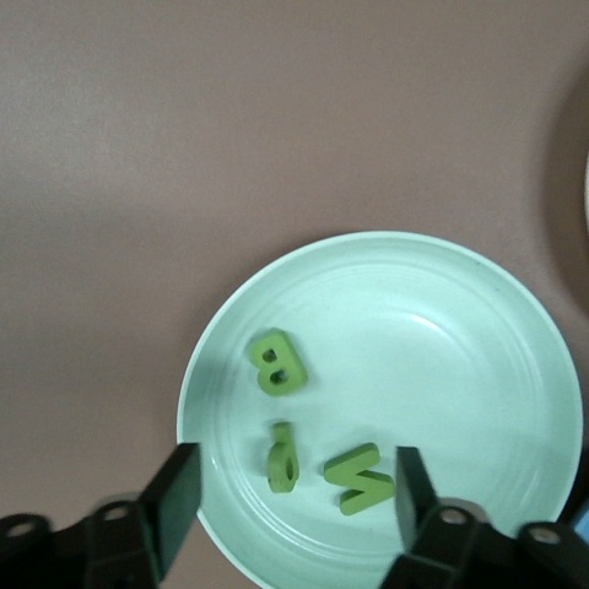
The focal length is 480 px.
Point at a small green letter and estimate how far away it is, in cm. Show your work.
Location: (273, 355)
Endpoints: (261, 338), (290, 392)
Size in the image = sqrt((290 - 261)^2 + (392 - 338)^2) = 61 px
Actual size ≈ 3.1 cm
Distance from the camera = focal length * actual size / size in the image = 480 * 3.1 / 61 = 24.4 cm
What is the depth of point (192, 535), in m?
0.263
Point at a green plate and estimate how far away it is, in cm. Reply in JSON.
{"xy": [428, 350], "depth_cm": 24.8}
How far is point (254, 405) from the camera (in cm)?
24.9
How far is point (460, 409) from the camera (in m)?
0.251
